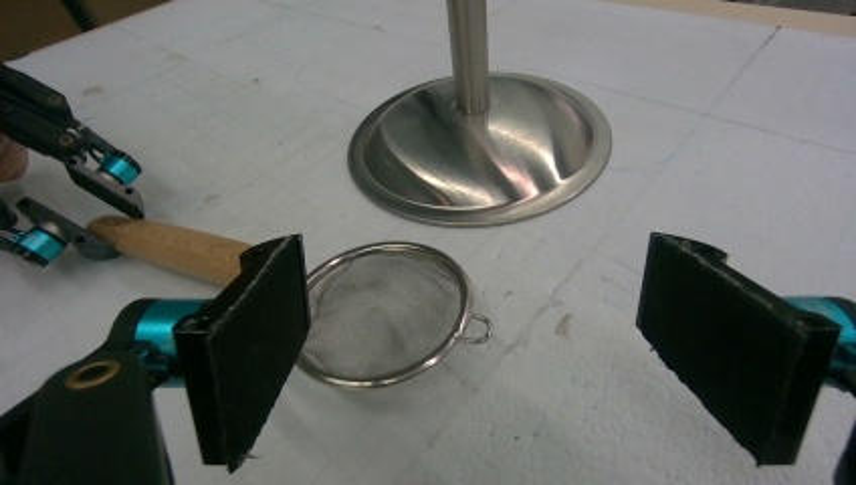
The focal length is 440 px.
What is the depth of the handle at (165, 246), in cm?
19.8
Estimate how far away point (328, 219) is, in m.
0.219
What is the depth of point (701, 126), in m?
0.230
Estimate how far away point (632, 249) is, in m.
0.180
